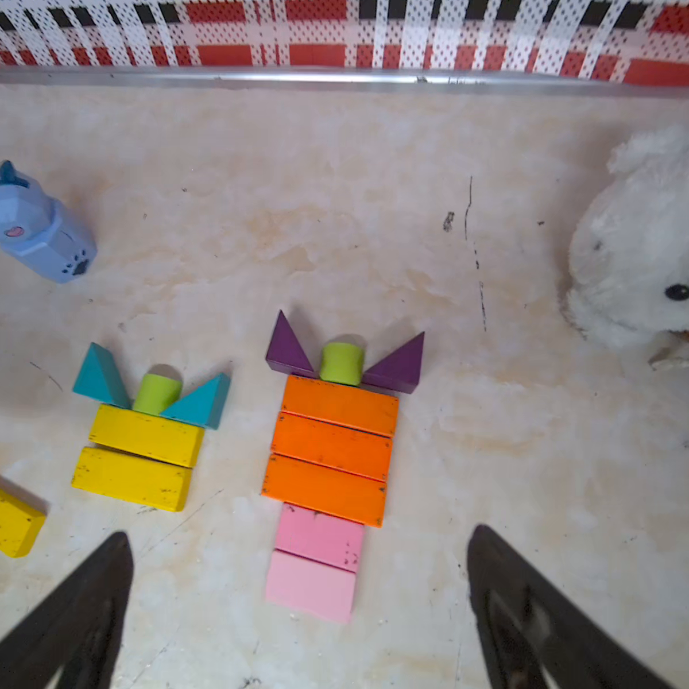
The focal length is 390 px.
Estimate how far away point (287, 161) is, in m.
0.399
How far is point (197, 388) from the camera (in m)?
0.302
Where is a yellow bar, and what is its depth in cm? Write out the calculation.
Position in the image: (135, 479)
Endpoints: (77, 465), (187, 492)
Apparent size = sqrt((187 - 77)^2 + (492 - 465)^2) = 113 px
Real size: about 9.3 cm
Distance = focal length * real size / apparent size = 390 * 9.3 / 113 = 32.1 cm
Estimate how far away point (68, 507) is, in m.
0.313
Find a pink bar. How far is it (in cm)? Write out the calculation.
Position in the image: (318, 537)
Endpoints: (279, 525), (360, 549)
Apparent size = sqrt((360 - 279)^2 + (549 - 525)^2) = 84 px
Real size: about 5.9 cm
Distance = focal length * real size / apparent size = 390 * 5.9 / 84 = 27.4 cm
